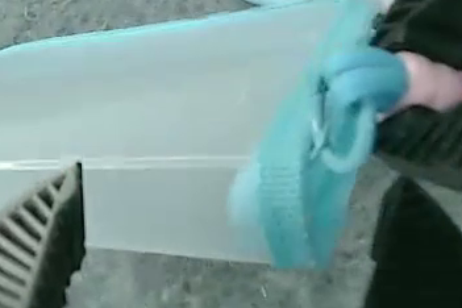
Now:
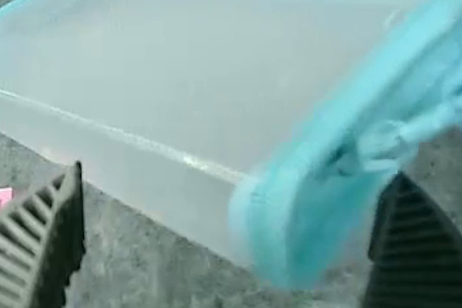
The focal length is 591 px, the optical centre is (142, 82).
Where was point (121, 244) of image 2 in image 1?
[94, 250]
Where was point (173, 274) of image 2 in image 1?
[144, 267]
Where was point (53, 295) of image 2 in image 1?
on the gripper
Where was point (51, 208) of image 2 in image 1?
on the gripper
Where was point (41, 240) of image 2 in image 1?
on the gripper
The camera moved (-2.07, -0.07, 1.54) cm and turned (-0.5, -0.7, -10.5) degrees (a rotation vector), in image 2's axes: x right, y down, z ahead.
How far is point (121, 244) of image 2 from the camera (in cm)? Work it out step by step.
Match in image 1: (94, 250)
Lens distortion: small
Corrected for the turn = (94, 250) rotated by (0.5, 0.7, 10.5) degrees = (72, 233)
Parallax in x = 72 − 121 = -49 px
Pixels from centre = 72 − 142 = -70 px
Depth = (focal length × move right − pixels from centre × move ahead) / parallax = (591 × (-2.07) − (-70) × 1.54) / (-49) = (-1223.37 − (-107.8)) / (-49) = -1115.57 / (-49) = 22.8 cm
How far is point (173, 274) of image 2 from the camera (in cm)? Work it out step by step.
Match in image 1: (144, 267)
Lens distortion: small
Corrected for the turn = (144, 267) rotated by (0.5, 0.7, 10.5) degrees = (118, 259)
Parallax in x = 118 − 173 = -55 px
Pixels from centre = 118 − 142 = -24 px
Depth = (focal length × move right − pixels from centre × move ahead) / parallax = (591 × (-2.07) − (-24) × 1.54) / (-55) = (-1223.37 − (-36.96)) / (-55) = -1186.41 / (-55) = 21.6 cm
